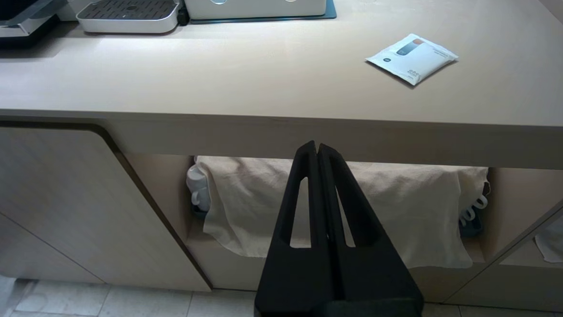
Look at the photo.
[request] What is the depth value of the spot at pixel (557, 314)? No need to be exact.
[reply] From the viewpoint of this photo, the spot at pixel (557, 314) is 1.04 m away.
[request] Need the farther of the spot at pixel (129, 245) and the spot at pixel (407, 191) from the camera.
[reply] Out of the spot at pixel (129, 245) and the spot at pixel (407, 191), the one further from the camera is the spot at pixel (129, 245).
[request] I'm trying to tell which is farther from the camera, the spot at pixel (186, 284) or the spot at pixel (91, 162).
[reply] Seen from the camera, of the spot at pixel (186, 284) and the spot at pixel (91, 162) the further one is the spot at pixel (186, 284).
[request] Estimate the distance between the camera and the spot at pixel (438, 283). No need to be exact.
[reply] The camera sees the spot at pixel (438, 283) at a depth of 0.91 m.
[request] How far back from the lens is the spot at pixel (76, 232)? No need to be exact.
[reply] The camera depth at the spot at pixel (76, 232) is 0.82 m.
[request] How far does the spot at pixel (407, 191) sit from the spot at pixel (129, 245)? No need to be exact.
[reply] The Euclidean distance from the spot at pixel (129, 245) to the spot at pixel (407, 191) measures 0.74 m.
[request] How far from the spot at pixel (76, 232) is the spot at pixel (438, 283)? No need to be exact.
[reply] As the crow flies, the spot at pixel (438, 283) to the spot at pixel (76, 232) is 1.04 m.
